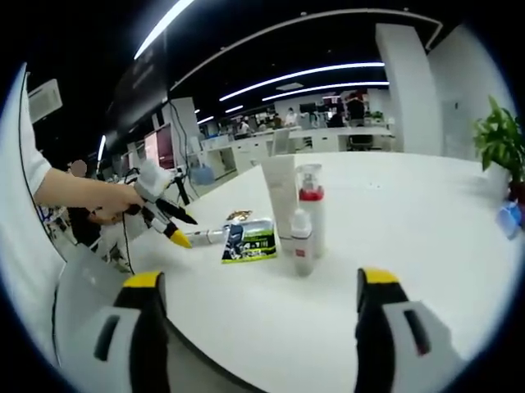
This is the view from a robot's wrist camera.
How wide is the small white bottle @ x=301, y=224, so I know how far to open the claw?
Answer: I'd say 29 mm.
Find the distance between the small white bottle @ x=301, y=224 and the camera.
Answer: It's about 230 mm away.
